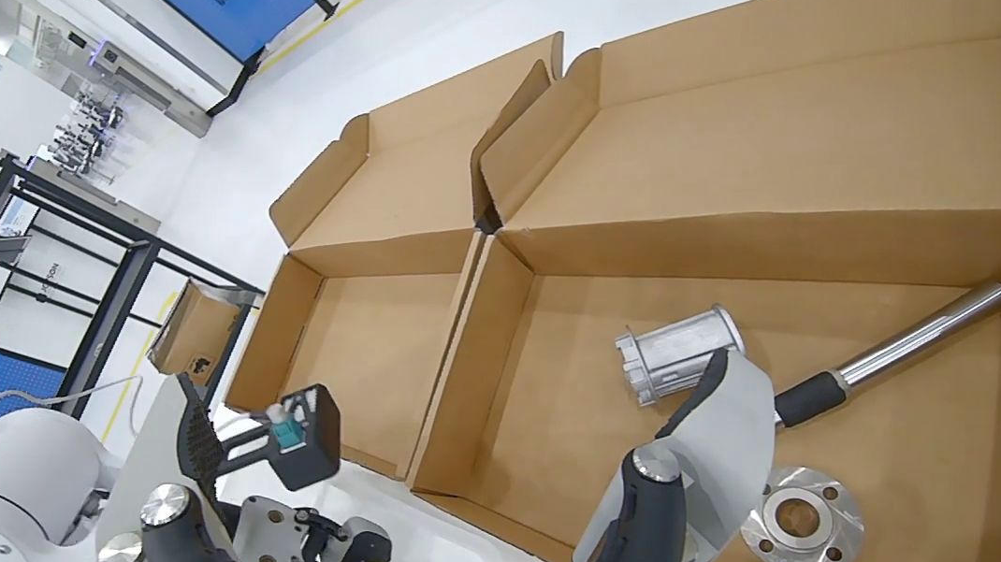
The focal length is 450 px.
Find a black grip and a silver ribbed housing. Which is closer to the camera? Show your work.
Black grip: at (812, 398), depth ≈ 23.2 cm
Silver ribbed housing: at (677, 353), depth ≈ 25.7 cm
Depths: 23.2 < 25.7
Closer to the camera: black grip
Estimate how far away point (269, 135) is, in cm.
303.2
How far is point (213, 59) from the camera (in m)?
3.68
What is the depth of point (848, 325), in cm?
24.5
